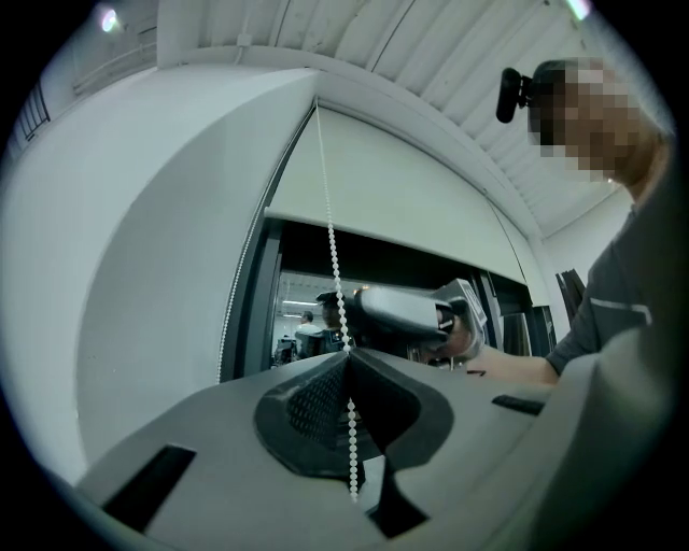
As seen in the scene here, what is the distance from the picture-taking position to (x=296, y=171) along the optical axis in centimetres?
38.1

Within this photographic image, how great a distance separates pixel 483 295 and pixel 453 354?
0.60 m

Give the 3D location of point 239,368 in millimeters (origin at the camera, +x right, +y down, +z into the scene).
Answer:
(-176, 160, 222)

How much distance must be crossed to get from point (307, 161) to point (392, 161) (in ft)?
1.39

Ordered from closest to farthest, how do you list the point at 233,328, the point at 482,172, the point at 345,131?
the point at 233,328
the point at 345,131
the point at 482,172

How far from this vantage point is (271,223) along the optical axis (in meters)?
0.36

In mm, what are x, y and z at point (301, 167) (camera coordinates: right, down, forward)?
(-118, -296, 396)

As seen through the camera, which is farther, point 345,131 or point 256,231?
point 345,131

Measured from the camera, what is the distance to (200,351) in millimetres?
153

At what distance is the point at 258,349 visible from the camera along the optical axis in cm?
25.6

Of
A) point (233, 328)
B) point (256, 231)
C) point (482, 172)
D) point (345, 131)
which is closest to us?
point (233, 328)

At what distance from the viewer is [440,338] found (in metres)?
0.15

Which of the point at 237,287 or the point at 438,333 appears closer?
the point at 438,333

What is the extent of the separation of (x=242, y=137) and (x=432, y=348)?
14.85 inches

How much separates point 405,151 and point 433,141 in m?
0.37

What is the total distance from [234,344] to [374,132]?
3.625ft

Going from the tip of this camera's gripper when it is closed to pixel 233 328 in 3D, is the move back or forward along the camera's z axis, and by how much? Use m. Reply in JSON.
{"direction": "forward", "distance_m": 0.121}

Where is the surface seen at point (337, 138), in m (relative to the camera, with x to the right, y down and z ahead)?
(-0.028, -0.559, 0.553)

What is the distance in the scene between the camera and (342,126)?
0.64 m

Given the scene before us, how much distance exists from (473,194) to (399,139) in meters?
0.70

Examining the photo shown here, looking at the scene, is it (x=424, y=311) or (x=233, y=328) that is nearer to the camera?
(x=424, y=311)

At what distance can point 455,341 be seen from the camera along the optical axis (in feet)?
0.54

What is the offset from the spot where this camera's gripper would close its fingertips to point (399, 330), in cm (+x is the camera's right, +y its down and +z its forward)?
(4.3, 0.0, 3.1)

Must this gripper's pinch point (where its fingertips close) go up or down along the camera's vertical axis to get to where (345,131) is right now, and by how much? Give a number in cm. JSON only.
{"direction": "up", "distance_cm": 71.5}

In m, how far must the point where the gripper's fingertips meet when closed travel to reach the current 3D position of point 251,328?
0.24

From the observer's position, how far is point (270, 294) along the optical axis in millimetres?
304

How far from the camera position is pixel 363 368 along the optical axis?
84 millimetres
